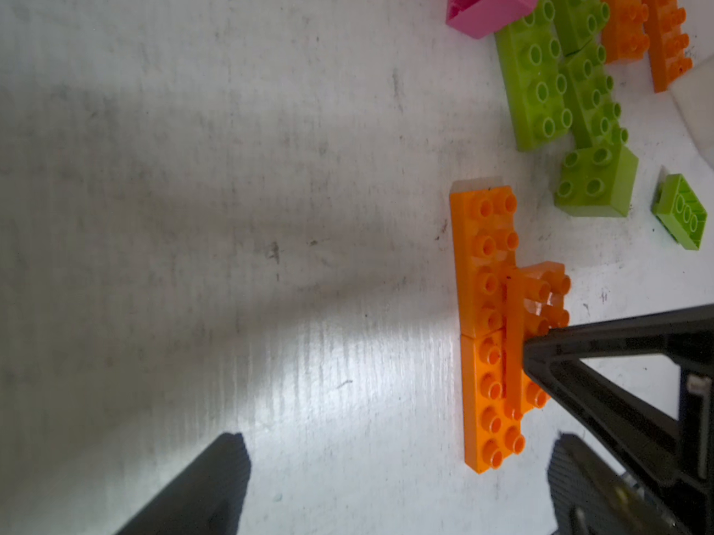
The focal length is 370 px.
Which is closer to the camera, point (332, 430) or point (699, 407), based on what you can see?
point (699, 407)

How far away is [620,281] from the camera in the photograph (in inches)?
9.33

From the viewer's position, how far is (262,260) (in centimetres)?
12.7

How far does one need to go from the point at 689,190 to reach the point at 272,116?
0.304m

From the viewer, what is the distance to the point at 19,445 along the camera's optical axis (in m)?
0.106

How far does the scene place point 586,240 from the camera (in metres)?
0.213

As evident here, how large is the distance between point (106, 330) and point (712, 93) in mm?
188

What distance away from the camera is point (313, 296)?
0.137 m

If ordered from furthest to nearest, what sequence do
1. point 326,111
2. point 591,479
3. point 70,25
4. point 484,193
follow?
1. point 484,193
2. point 326,111
3. point 70,25
4. point 591,479

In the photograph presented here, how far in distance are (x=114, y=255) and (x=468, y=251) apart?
123mm

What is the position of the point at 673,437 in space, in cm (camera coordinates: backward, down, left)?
(-12.3, 5.7, -11.3)

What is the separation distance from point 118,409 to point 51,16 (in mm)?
98

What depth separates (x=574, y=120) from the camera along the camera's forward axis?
0.190 metres

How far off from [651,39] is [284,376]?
302 millimetres

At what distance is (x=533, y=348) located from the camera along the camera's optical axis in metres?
0.161

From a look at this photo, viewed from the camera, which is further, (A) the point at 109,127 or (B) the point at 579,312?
(B) the point at 579,312

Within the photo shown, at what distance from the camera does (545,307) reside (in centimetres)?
16.9

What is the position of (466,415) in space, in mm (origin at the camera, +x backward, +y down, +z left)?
(-175, 66, -53)

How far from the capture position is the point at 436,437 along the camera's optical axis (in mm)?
172

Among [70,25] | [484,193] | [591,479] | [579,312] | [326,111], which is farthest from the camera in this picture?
[579,312]

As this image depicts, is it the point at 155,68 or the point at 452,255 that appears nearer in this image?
the point at 155,68

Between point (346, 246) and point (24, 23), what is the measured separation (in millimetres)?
100

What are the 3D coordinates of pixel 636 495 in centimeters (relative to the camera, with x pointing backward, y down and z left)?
(-6.7, 4.1, -5.4)
